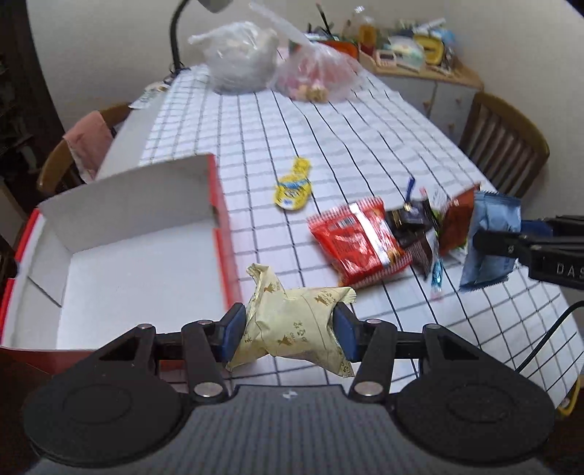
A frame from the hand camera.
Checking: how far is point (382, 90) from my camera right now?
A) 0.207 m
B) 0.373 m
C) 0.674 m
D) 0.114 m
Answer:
C
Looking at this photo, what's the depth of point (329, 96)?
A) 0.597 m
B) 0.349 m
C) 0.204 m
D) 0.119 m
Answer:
A
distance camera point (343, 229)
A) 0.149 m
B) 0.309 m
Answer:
B
